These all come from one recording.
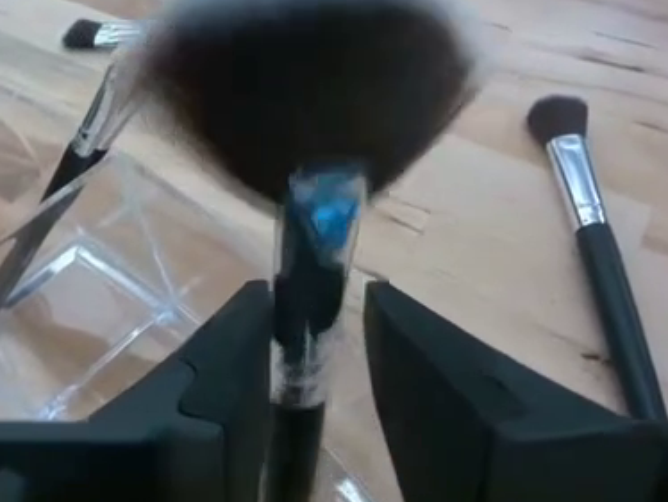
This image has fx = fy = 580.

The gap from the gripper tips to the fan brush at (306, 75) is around 42mm.
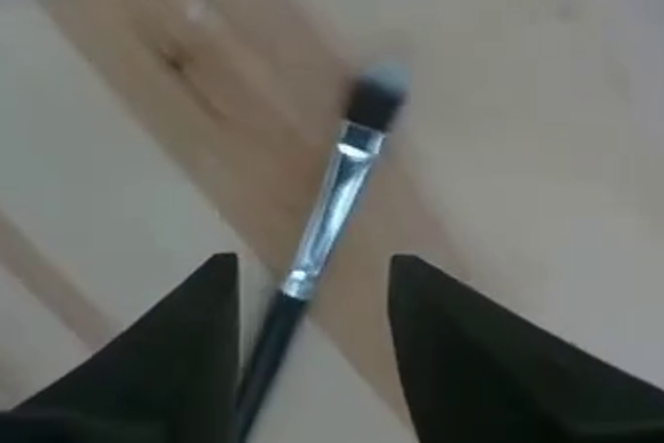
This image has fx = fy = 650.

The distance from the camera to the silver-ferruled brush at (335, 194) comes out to 135mm.
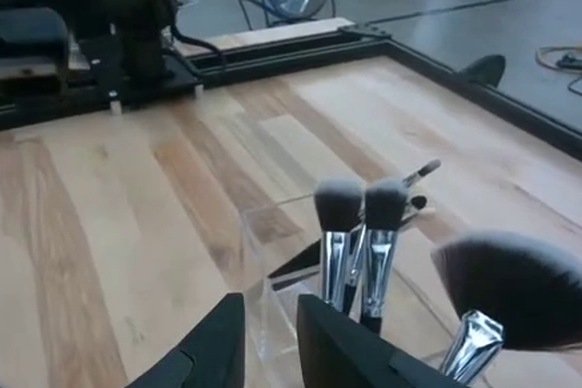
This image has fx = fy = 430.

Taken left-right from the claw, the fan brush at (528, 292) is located 99mm right.
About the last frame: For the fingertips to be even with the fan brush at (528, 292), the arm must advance 45mm.
